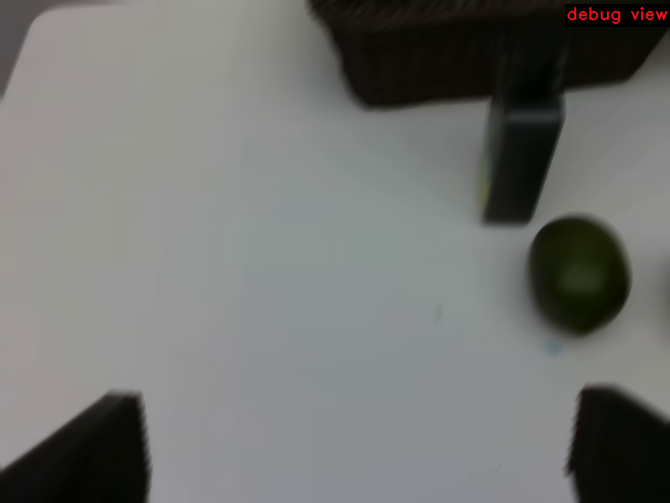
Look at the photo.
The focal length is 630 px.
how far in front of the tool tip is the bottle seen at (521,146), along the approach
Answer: Close to 273 mm.
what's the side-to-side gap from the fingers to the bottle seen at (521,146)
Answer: Close to 106 mm right.
